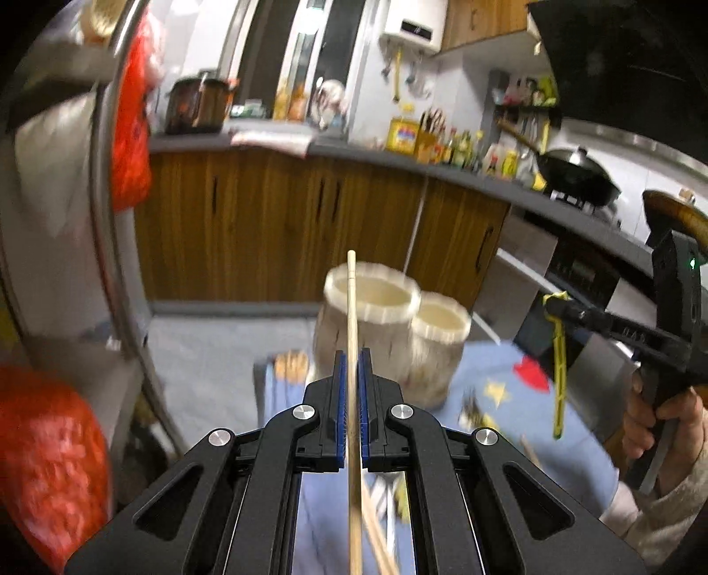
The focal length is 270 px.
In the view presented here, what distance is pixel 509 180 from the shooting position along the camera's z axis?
43.39 inches

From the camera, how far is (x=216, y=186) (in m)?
0.855

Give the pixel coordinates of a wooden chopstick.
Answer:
(352, 310)

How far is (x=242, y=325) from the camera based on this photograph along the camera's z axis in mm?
1151

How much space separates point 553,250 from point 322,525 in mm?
694

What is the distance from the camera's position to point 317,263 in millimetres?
1139

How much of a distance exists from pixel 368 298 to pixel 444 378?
0.124m

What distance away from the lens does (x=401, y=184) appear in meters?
1.051

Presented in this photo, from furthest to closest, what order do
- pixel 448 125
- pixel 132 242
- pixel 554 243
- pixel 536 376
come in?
pixel 448 125
pixel 132 242
pixel 554 243
pixel 536 376

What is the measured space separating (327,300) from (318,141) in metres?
0.869

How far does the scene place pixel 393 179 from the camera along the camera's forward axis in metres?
1.030

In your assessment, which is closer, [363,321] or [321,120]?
[363,321]

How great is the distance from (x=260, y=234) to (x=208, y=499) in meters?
1.053

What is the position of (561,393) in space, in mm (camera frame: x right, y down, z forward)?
(190, 92, 182)

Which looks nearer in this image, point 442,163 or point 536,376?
point 536,376

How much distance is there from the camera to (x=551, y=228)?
54.0cm

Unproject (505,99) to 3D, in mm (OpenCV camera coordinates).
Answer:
(796, -1019, 1001)

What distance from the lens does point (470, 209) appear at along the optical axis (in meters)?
0.823
